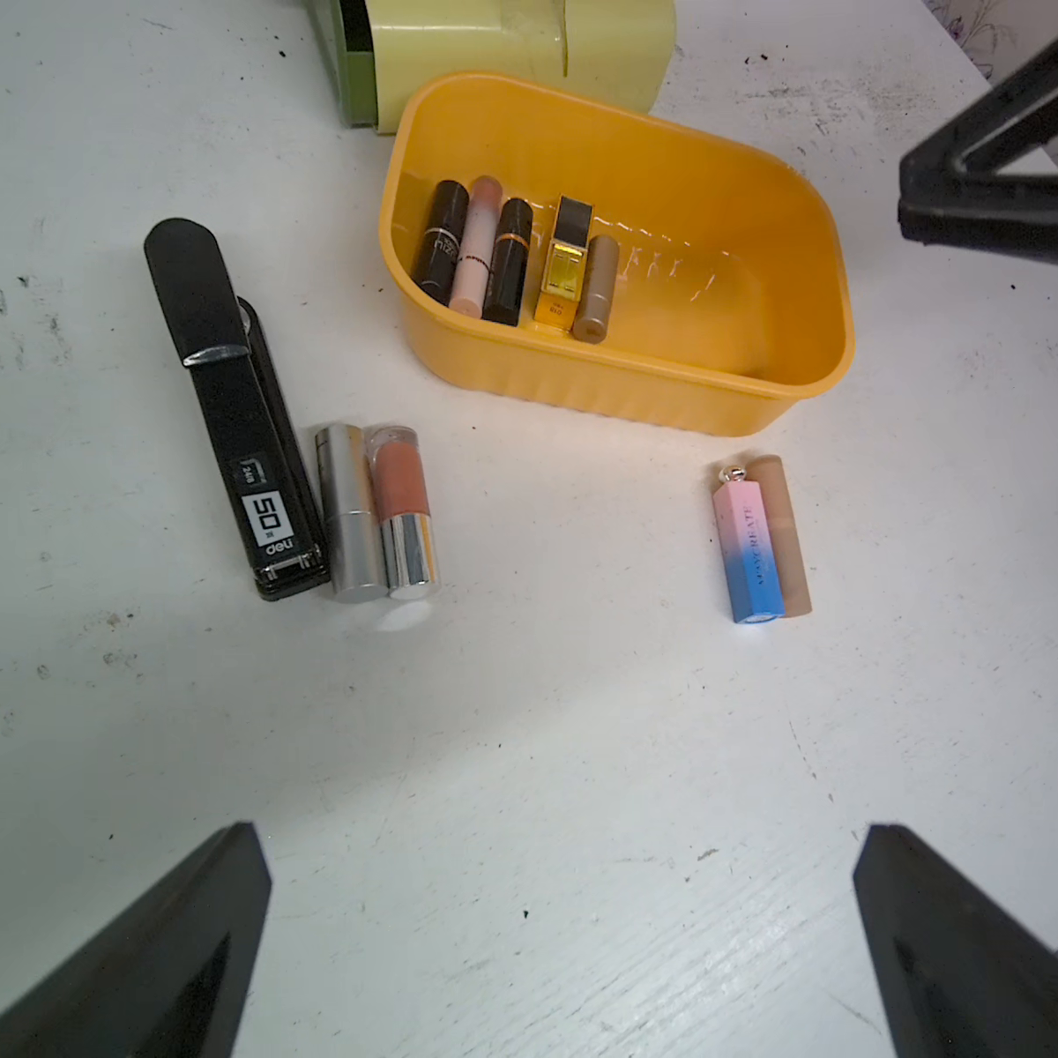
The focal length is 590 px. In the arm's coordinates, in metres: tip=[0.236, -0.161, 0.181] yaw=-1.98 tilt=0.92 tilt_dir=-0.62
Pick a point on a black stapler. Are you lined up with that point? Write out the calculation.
Black stapler: pixel (231, 413)
Spot straight below the gripper: (475, 828)
Gap right in the picture: about -0.111 m
Gap up in the picture: about 0.144 m
Picture right, in the arm's axes = (cos(yaw), sin(yaw)) = (cos(-1.98), sin(-1.98)) = (-0.398, -0.917)
Picture up, in the arm's axes = (-sin(yaw), cos(yaw)) = (0.917, -0.398)
Move = gap right * picture right + gap up * picture up = -0.111 * (-0.398, -0.917) + 0.144 * (0.917, -0.398) = (0.176, 0.044) m
Target = tip + move = (0.236, -0.161) + (0.176, 0.044) = (0.412, -0.117) m
Length of the move = sqrt(0.176^2 + 0.044^2) = 0.181 m
Lined up (within 0.02 m)? 0.181 >= 0.02, so no
